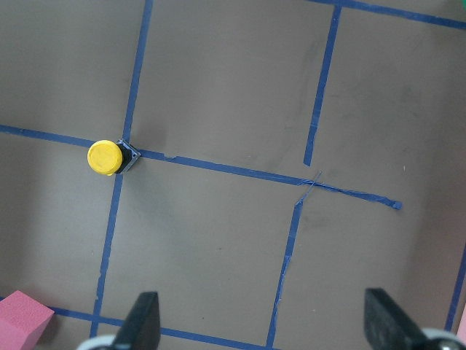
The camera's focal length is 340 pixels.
Seen from the wrist camera, the yellow cap sits off the gripper axis vertically, at 59 mm up.
The gripper's remaining advance to be level with the yellow cap is 220 mm.
The sideways correction needed to align the end effector with the yellow cap is 158 mm left.
